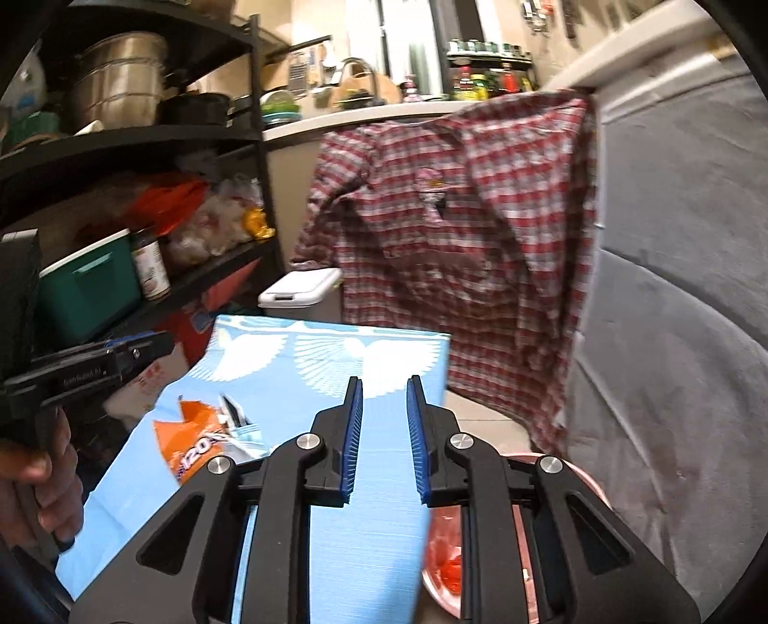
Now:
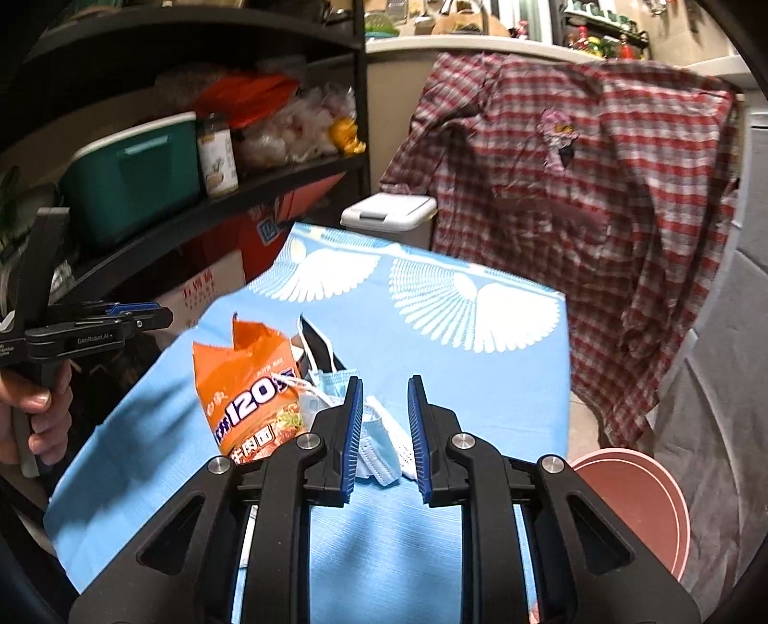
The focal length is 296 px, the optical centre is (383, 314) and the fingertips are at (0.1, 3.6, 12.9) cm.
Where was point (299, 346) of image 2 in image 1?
[223, 413]
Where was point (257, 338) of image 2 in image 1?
[197, 412]
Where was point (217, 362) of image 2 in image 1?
[173, 432]
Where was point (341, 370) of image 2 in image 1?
[248, 424]
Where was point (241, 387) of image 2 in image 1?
[189, 445]
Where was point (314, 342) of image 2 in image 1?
[230, 409]
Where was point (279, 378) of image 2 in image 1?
[212, 436]
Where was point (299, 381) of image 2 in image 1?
[223, 435]
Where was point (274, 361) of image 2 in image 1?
[209, 425]
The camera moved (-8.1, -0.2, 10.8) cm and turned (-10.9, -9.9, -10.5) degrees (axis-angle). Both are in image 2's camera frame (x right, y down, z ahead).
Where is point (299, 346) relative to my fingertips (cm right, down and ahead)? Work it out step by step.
Same point in image 1: (223, 413)
Lens distortion: too large to triangulate
Depth by eye ~ 26.0 cm
Right of the camera ~ -7.6 cm
Down from the camera ~ 2.9 cm
From the fingertips = (right, down, depth) - fingertips = (-7.6, 2.9, 26.0) - (0.1, 3.6, 12.9) = (-7.7, -0.7, 13.1) cm
Would closing now pinch that exact spot? no
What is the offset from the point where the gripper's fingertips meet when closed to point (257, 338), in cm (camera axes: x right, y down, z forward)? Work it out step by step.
Same point in image 1: (197, 412)
Lens distortion: too large to triangulate
Depth by eye ~ 31.0 cm
Right of the camera ~ -14.3 cm
Down from the camera ~ 2.7 cm
From the fingertips = (right, down, depth) - fingertips = (-14.3, 2.7, 31.0) - (0.1, 3.6, 12.9) = (-14.4, -0.9, 18.1) cm
Would closing now pinch that exact spot? no
